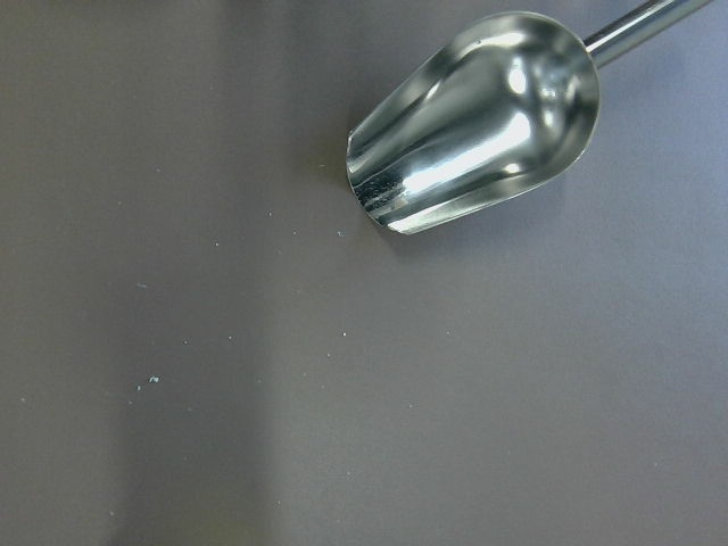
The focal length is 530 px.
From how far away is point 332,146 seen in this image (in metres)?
0.325

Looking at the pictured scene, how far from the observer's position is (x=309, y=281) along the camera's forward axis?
0.325 meters

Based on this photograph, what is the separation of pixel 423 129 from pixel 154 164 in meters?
0.164

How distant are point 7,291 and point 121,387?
8.9 centimetres

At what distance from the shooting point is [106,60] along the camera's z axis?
317 millimetres

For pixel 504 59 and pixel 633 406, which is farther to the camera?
pixel 633 406

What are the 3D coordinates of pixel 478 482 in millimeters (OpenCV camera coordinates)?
(71, 134, 332)

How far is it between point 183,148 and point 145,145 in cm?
2.3

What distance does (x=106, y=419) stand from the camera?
31.9cm

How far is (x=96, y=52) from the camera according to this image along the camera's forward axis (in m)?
0.317

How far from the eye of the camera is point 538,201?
1.091ft

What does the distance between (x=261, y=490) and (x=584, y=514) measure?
0.675ft

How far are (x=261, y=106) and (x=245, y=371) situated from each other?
0.163 metres

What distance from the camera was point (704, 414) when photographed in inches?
13.40

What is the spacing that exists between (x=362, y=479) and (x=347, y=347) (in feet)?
0.272

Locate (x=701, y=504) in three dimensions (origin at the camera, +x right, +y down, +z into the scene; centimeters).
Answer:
(21.9, 15.2, 34.1)

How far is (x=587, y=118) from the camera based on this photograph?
11.61 inches

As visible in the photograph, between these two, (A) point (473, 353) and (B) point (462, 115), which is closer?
(B) point (462, 115)

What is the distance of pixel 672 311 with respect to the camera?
0.338m

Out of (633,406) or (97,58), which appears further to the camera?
(633,406)

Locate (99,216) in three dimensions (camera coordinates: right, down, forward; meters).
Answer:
(-0.161, -0.033, 0.318)
